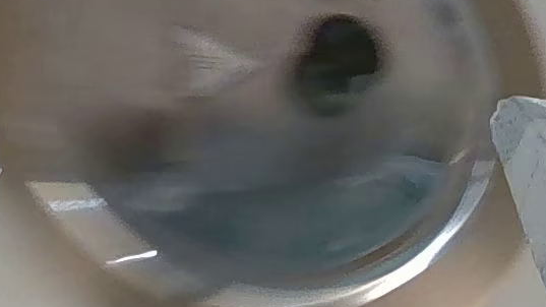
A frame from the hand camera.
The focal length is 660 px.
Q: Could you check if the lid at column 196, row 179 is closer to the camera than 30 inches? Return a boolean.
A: true
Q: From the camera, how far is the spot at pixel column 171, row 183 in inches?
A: around 12.3 inches
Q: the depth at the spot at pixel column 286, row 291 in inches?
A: around 12.2 inches
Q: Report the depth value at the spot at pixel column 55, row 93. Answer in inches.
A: around 12.3 inches
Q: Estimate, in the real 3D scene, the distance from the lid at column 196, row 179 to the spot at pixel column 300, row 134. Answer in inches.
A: around 2.4 inches
